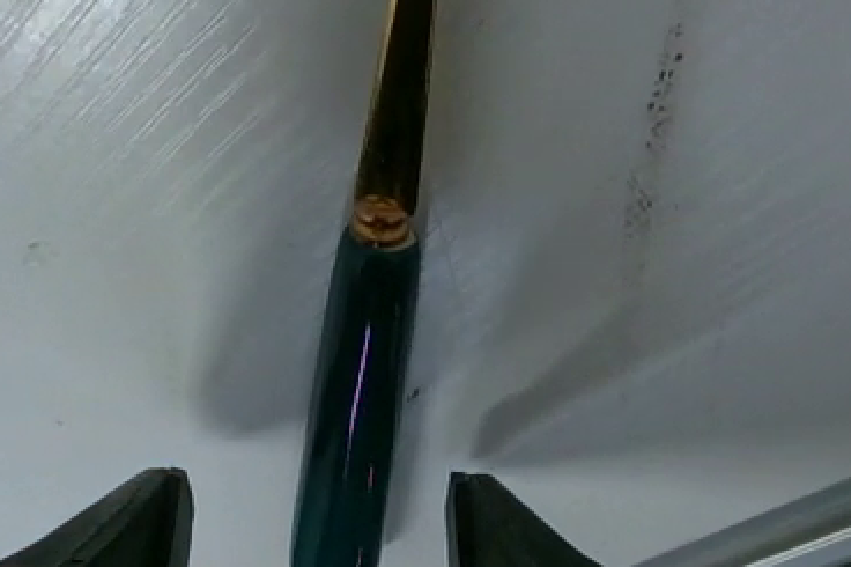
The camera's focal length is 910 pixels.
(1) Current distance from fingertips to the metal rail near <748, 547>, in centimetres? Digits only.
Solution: 8.1
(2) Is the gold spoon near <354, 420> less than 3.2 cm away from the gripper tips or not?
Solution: Yes
